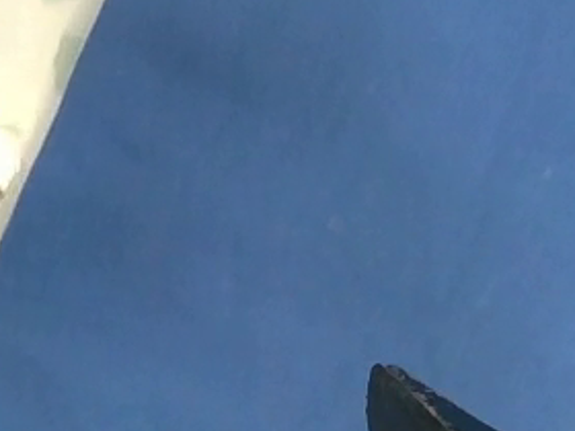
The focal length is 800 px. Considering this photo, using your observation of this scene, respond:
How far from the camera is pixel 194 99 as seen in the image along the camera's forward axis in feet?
0.722

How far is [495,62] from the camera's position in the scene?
22.9 centimetres

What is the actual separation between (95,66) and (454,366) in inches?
5.66

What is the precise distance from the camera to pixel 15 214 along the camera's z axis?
22.4cm

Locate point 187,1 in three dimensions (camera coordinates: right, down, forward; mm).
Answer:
(-27, -56, 212)

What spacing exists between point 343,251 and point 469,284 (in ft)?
0.133

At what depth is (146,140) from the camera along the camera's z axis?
0.222 metres

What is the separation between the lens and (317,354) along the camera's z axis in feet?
0.820

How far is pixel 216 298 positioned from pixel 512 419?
10.8cm

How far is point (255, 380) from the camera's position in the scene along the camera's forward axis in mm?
251

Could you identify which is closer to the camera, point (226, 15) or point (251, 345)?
point (226, 15)

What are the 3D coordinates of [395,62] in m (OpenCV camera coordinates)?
(0.029, -0.042, 0.224)

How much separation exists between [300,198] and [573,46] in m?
0.086

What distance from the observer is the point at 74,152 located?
0.221 m

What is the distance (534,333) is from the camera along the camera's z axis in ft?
0.844

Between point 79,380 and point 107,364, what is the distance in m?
0.011

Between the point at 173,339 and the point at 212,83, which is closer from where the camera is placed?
the point at 212,83

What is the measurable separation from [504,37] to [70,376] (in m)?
0.161

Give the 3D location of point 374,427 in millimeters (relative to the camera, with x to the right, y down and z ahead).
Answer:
(16, 39, 146)

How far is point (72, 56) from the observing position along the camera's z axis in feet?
0.702
